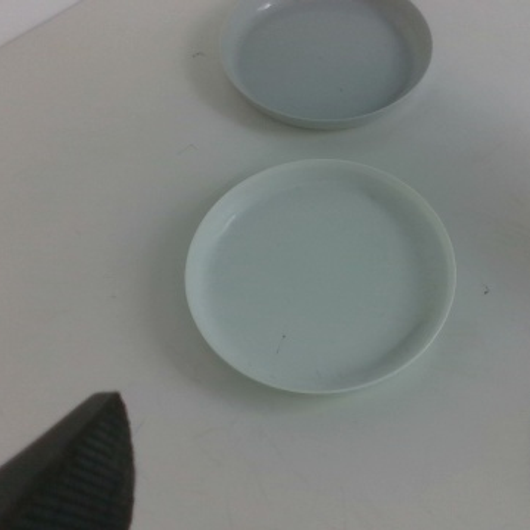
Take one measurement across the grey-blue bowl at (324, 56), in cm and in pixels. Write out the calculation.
Physical size ≈ 18.8 cm
Opposite edges: (223, 64), (429, 64)
Size in pixels = 429 - 223 = 206 px
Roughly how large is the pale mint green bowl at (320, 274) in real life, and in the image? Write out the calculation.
Physical size ≈ 19.3 cm
Opposite edges: (184, 276), (455, 276)
Size in pixels = 455 - 184 = 271 px
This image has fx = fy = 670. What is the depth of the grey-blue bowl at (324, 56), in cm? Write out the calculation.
Depth = focal length · physical size / size in pixels = 670 · 18.8 / 206 = 61.1 cm
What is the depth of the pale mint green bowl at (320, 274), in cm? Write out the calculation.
Depth = focal length · physical size / size in pixels = 670 · 19.3 / 271 = 47.7 cm
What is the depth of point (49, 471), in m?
0.089
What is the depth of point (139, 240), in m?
0.514
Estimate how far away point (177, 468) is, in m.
0.416
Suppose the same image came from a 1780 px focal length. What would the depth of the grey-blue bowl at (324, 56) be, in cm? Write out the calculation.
Depth = focal length · physical size / size in pixels = 1780 · 18.8 / 206 = 162.4 cm
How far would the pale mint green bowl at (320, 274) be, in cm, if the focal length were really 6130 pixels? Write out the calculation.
Depth = focal length · physical size / size in pixels = 6130 · 19.3 / 271 = 436.6 cm
